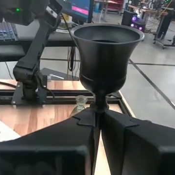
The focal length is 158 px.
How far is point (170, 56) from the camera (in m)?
4.115
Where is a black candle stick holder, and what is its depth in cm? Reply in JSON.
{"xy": [107, 48], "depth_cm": 7.3}
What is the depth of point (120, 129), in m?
0.069
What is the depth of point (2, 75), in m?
2.366
